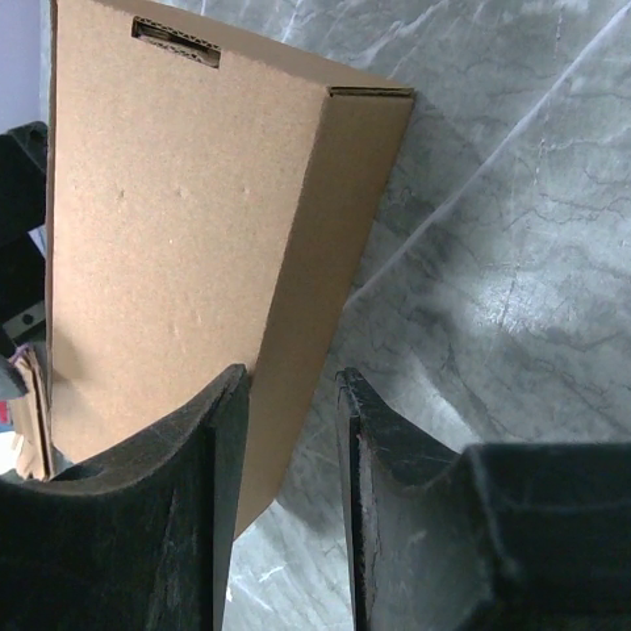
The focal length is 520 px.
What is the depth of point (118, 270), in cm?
16.6
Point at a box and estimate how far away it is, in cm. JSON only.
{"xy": [222, 157], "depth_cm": 12.7}
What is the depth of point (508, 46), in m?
0.124
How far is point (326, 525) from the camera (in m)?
0.206
